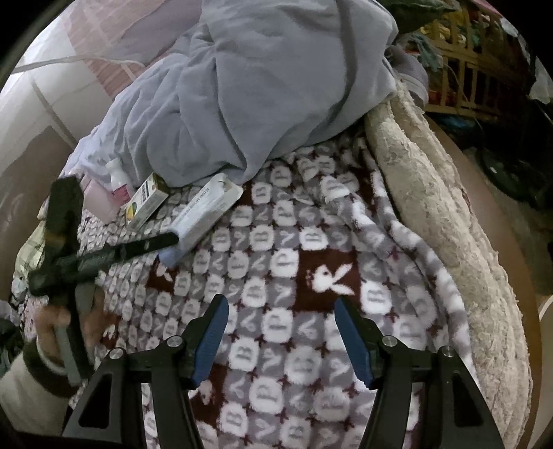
[INFO] the surface at 116,179 compared to the surface at 234,244, nearer: surface at 234,244
[INFO] far object the surface at 275,212 vs the surface at 347,74: surface at 275,212
[INFO] the surface at 399,248 depth (from camera) (inches): 5.3
[INFO] the surface at 242,83 depth value (inches): 6.0
[INFO] viewer distance to the surface at 244,361 (inches): 5.6
[INFO] line length the surface at 275,212 to the surface at 244,361 (inches): 5.5
